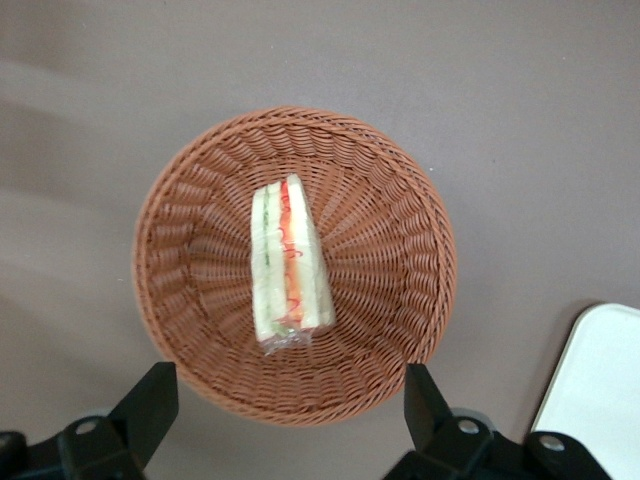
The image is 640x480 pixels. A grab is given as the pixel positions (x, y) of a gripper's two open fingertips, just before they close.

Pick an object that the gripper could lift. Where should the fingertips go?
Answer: [[240, 263], [328, 243]]

